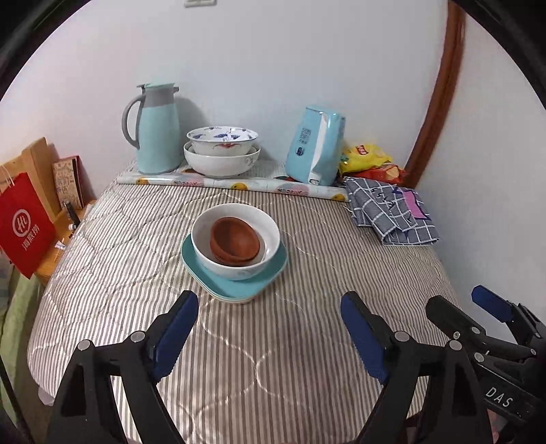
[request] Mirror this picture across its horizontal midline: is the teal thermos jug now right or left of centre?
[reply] left
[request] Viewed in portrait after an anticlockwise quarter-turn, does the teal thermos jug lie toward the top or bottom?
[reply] bottom
